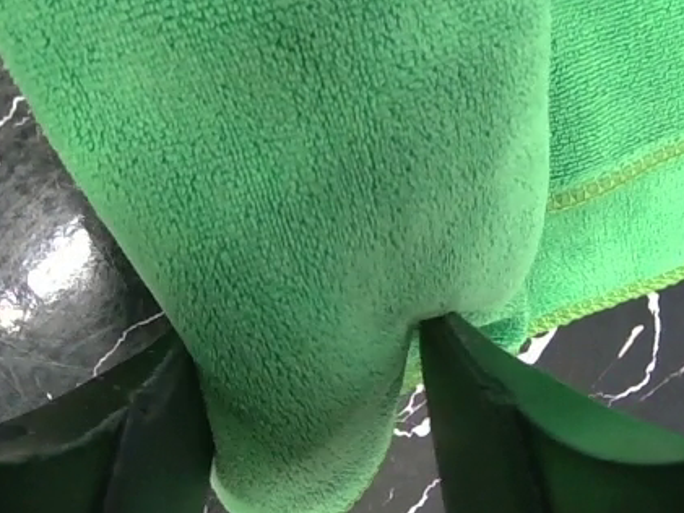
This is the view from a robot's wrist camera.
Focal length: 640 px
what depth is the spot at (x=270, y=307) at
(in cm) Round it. roughly 11 cm
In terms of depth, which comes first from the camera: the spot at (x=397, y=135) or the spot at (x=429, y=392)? the spot at (x=397, y=135)
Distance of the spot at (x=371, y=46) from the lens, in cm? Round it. roughly 10 cm
